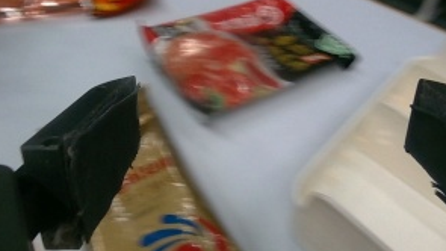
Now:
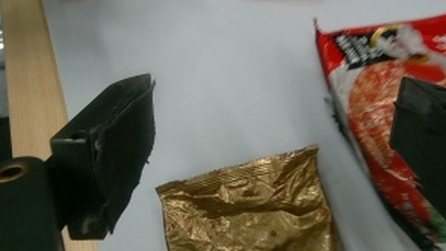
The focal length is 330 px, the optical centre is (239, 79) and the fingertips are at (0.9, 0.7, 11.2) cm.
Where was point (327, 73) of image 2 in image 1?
[148, 46]
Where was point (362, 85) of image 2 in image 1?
[170, 49]
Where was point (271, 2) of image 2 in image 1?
[115, 21]
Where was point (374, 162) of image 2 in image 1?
[181, 83]
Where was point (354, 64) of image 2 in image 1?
[164, 39]
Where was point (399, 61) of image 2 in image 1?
[192, 34]
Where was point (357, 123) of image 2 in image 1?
[168, 67]
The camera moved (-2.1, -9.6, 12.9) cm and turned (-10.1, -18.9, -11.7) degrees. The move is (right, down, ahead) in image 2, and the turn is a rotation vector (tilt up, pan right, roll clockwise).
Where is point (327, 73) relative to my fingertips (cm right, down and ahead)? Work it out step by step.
Match in image 1: (148, 46)
Lens distortion: small
With the camera's turn undone = (148, 46) rotated by (10.1, 18.9, 11.7) degrees = (272, -20)
Shift in y = -20 - 73 = -93 px
Pixels from centre = -20 - 79 = -99 px
Depth = (focal length * move down - pixels from centre * move ahead) / shift = (330 * (-9.6) - (-99) * 12.9) / (-93) = (-3168 - (-1277.1)) / (-93) = -1890.9 / (-93) = 20.3 cm
Right of the camera = (x - centre x) * depth / focal length = (327 - 239) * 20.3 / 330 = 5.4 cm
Down from the camera = (y - centre y) * depth / focal length = (73 - 79) * 20.3 / 330 = -0.4 cm
From the fingertips = (right, down, depth) - fingertips = (5.4, -0.4, 20.3) - (0.9, 0.7, 11.2) = (4.5, -1.1, 9.1) cm
Between the fingers? no
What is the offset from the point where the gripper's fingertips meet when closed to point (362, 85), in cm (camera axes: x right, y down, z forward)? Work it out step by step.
Match in image 1: (170, 49)
Lens distortion: small
With the camera's turn undone = (170, 49) rotated by (10.1, 18.9, 11.7) degrees = (293, -13)
Shift in y = -13 - 85 = -98 px
Pixels from centre = -13 - 79 = -92 px
Depth = (focal length * move down - pixels from centre * move ahead) / shift = (330 * (-9.6) - (-92) * 12.9) / (-98) = (-3168 - (-1186.8)) / (-98) = -1981.2 / (-98) = 20.2 cm
Right of the camera = (x - centre x) * depth / focal length = (362 - 239) * 20.2 / 330 = 7.5 cm
Down from the camera = (y - centre y) * depth / focal length = (85 - 79) * 20.2 / 330 = 0.4 cm
From the fingertips = (right, down, depth) - fingertips = (7.5, 0.4, 20.2) - (0.9, 0.7, 11.2) = (6.6, -0.3, 9.0) cm
Between the fingers? no
